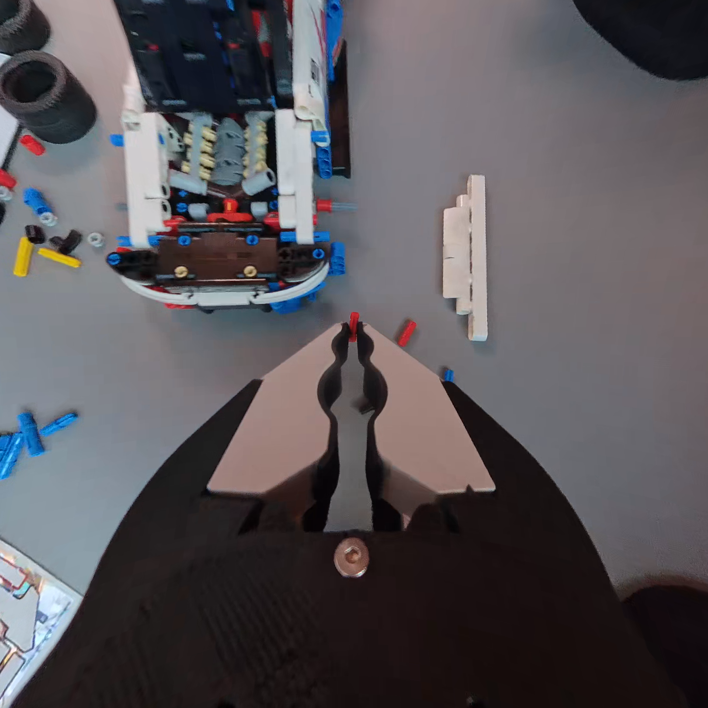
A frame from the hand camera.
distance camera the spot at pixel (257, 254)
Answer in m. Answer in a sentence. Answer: The estimated depth of the spot at pixel (257, 254) from the camera is 0.141m.
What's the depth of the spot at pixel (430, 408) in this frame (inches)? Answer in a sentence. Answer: From the lens, the spot at pixel (430, 408) is about 3.4in away.
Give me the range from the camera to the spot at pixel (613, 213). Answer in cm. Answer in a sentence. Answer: From the lens, the spot at pixel (613, 213) is about 18.3cm away.
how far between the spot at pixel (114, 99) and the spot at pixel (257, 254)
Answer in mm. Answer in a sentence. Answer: The 3D distance between the spot at pixel (114, 99) and the spot at pixel (257, 254) comes to 173mm.
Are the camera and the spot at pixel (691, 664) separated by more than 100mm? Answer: Yes
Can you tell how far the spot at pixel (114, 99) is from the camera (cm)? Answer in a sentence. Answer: The distance from the camera to the spot at pixel (114, 99) is 19.6cm.
